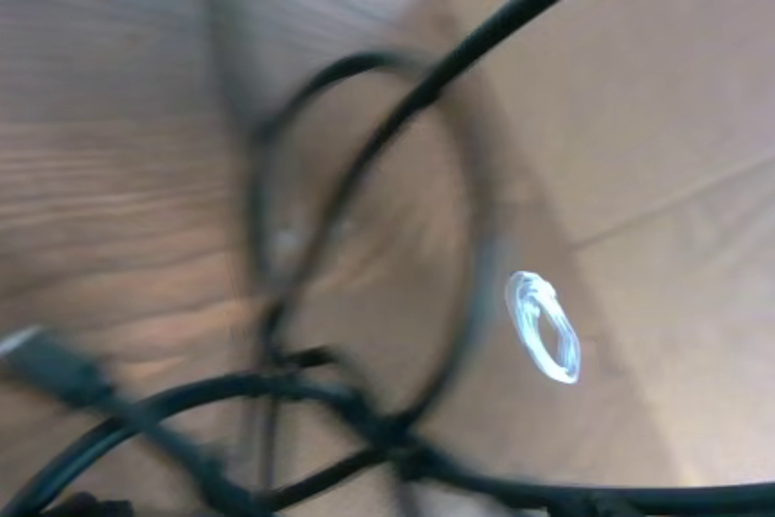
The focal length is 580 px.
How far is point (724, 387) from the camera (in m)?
0.729
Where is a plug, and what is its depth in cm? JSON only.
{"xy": [36, 357], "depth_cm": 22.9}
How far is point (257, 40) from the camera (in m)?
0.425
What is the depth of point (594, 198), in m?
0.753
